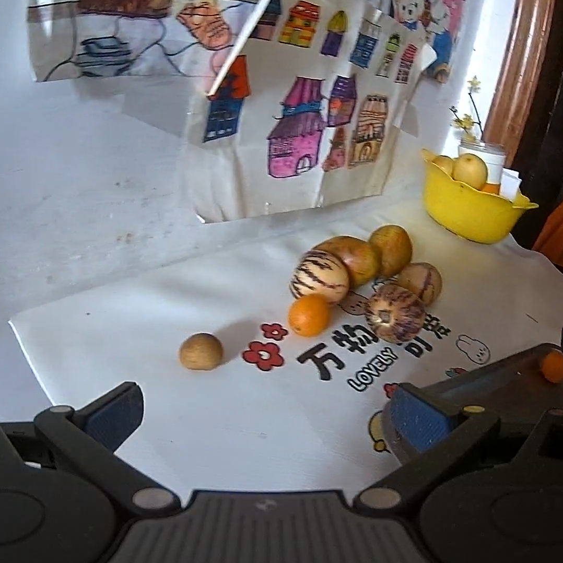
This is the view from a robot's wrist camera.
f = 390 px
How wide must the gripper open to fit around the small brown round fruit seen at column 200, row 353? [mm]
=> 30 mm wide.
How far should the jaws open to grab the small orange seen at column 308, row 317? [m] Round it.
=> Somewhere near 0.03 m.
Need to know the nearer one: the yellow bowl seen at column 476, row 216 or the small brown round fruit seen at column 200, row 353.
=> The small brown round fruit is closest.
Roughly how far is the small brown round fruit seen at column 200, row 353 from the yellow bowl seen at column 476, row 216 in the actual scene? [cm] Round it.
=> Estimated: 48 cm.
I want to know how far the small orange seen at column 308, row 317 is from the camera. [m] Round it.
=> It's roughly 0.31 m from the lens.
